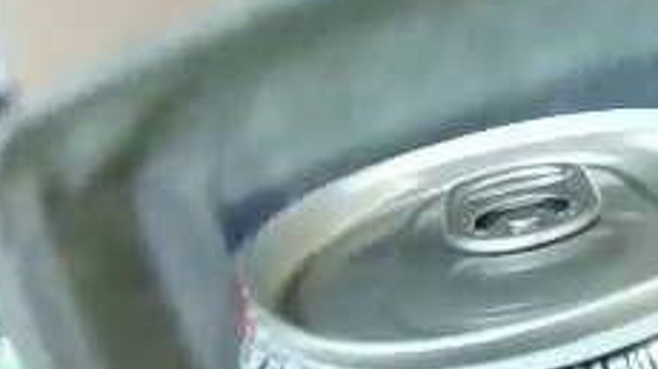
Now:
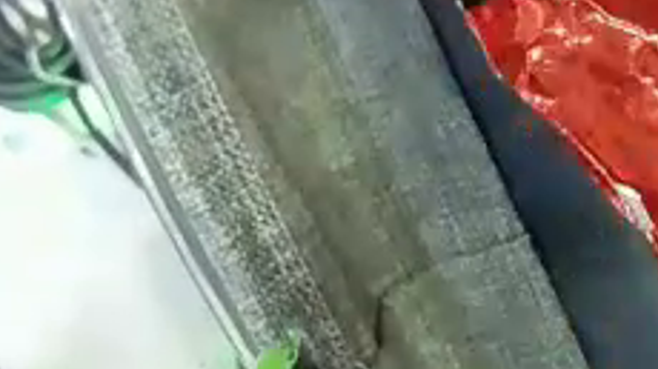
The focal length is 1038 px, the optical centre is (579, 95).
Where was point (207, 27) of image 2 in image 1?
[82, 295]
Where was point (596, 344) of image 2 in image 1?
out of view
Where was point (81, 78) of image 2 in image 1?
out of view
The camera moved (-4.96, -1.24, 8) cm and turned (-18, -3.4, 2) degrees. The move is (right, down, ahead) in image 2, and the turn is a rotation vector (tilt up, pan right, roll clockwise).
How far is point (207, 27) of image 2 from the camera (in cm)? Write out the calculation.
In image 1: (82, 295)
Lens distortion: too large to triangulate
Estimated depth ≈ 21.7 cm
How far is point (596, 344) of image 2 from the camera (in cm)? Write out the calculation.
In image 1: out of view, so can't triangulate
Estimated depth ≈ 28.8 cm
